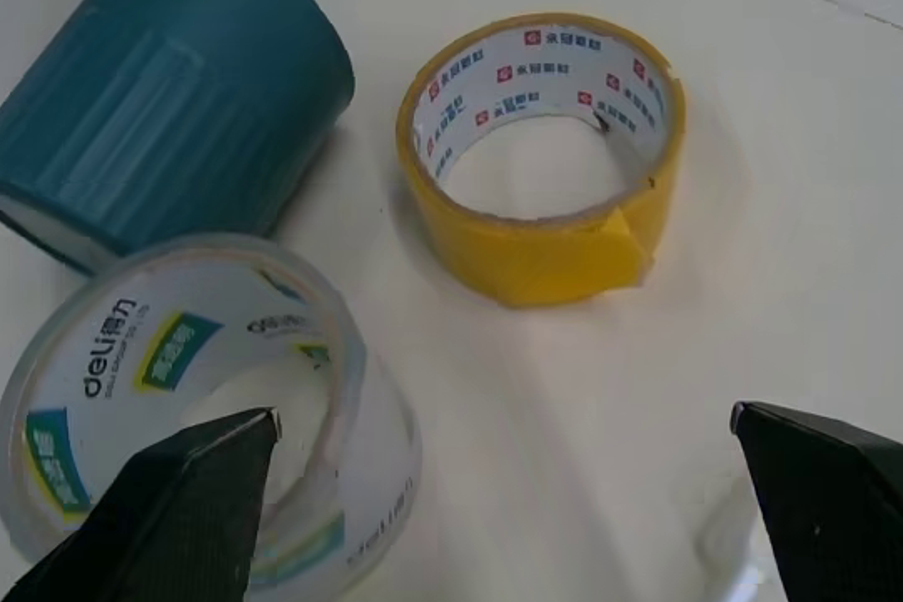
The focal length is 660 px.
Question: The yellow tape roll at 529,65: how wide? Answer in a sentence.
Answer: That'd be about 7.5 cm.

